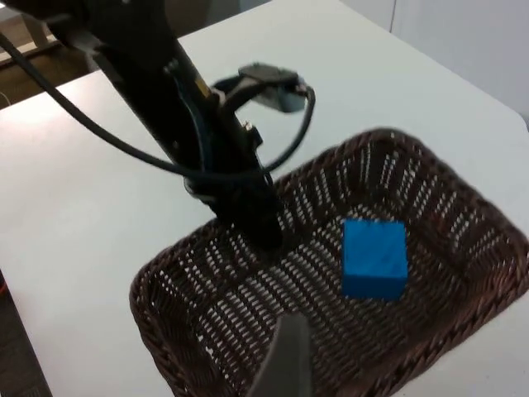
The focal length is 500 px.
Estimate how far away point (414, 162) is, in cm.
54.2
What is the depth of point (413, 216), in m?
0.572
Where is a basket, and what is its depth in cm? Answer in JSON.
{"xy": [210, 298], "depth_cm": 53.2}
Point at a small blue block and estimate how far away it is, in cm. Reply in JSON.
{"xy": [375, 260], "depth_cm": 49.3}
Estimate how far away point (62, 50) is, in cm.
230.4
